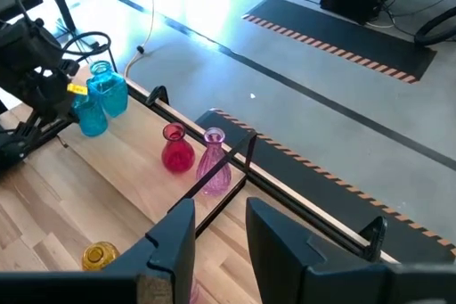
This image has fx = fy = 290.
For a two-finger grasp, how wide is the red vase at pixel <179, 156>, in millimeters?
56 millimeters
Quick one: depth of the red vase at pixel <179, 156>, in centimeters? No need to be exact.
57 centimeters
